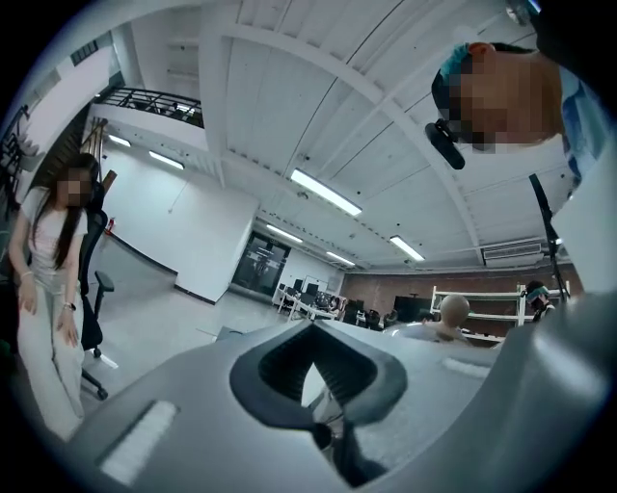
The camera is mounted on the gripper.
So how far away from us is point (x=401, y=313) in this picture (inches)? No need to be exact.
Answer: It's 135 inches away.
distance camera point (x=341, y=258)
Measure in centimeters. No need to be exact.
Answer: 460 centimeters.
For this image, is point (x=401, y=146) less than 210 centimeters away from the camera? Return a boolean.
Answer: True
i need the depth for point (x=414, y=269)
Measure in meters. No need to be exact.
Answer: Maybe 3.86 meters.
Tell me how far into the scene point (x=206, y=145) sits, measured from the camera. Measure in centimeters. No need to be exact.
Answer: The camera is 200 centimeters from point (x=206, y=145).
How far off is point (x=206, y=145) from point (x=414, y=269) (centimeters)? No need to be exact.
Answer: Around 591 centimeters.
